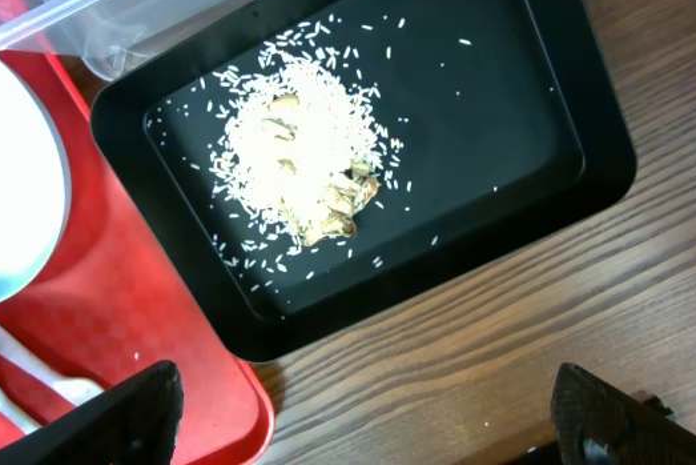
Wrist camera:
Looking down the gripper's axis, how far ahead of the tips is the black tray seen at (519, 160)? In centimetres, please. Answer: 20 cm.
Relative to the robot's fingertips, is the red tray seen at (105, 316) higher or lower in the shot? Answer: Higher.
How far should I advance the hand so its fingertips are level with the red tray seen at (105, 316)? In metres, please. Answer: 0.18 m.
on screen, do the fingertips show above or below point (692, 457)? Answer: Above.
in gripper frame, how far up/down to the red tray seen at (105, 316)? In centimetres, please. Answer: Down: 12 cm.
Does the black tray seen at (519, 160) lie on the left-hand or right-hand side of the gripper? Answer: Right.
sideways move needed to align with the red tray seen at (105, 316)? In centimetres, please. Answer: Left: 19 cm.
